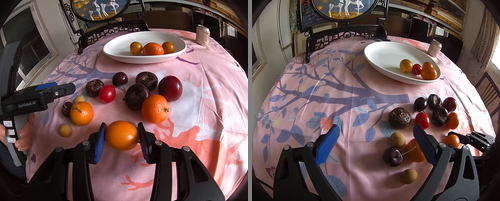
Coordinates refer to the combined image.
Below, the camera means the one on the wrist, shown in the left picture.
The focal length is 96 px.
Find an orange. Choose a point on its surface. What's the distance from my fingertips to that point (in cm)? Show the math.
Where the fingertips would meet: pixel (123, 127), depth ≈ 12.9 cm
Orange: pixel (121, 135), depth ≈ 9.5 cm
Forward = object depth − fingertip depth = 9.5 − 12.9 = -3.4 cm
Right of the fingertips ≈ -0.2 cm
Down from the fingertips ≈ 0.0 cm
Straight-line distance = √(forward² + right² + down²) = √((-3.4)² + (-0.2)² + 0.0²) = 3.4 cm
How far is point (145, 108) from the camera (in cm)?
11.4
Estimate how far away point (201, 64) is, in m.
0.17
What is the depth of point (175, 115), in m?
0.12
